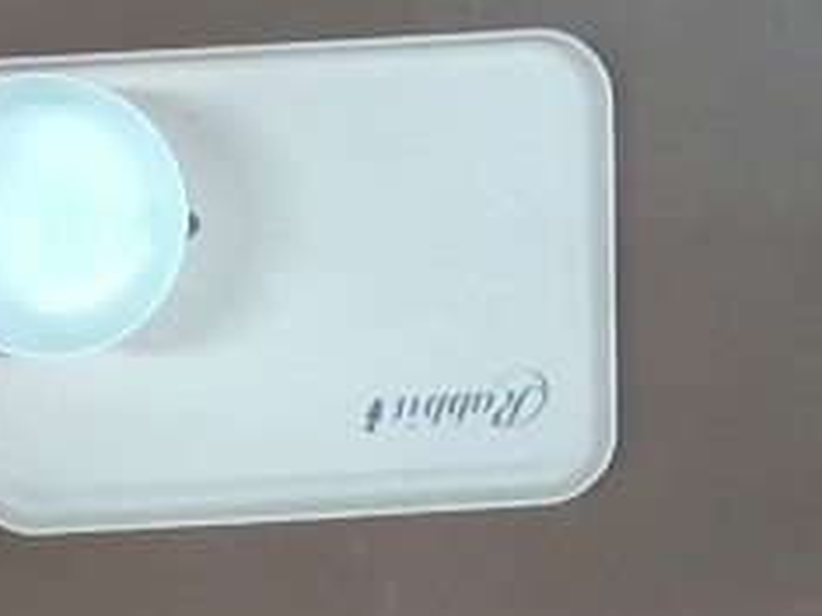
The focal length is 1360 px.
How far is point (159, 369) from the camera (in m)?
0.63
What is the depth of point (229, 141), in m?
0.61
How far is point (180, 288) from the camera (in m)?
0.63
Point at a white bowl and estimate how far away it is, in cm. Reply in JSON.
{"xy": [47, 218], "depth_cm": 60.2}
